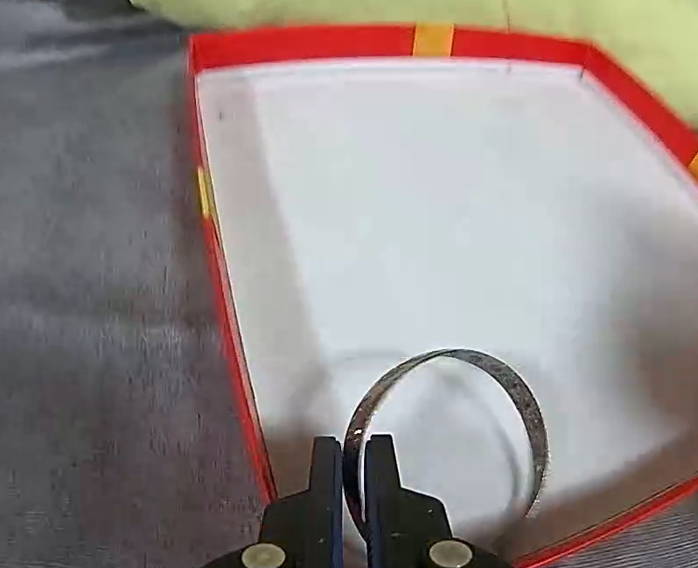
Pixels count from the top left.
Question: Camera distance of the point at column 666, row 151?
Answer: Around 28.5 cm.

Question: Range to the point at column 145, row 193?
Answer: Around 21.8 cm.

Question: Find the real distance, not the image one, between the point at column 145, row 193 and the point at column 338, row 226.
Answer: Around 8.6 cm.

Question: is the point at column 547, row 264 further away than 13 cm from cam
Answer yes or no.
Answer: Yes.

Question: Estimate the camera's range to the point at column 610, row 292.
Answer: Around 20.3 cm.

